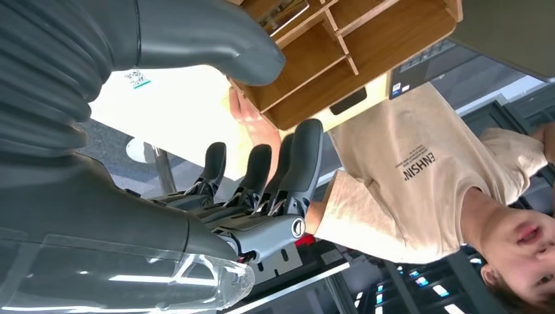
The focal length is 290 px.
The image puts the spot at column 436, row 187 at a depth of 53.7 centimeters.
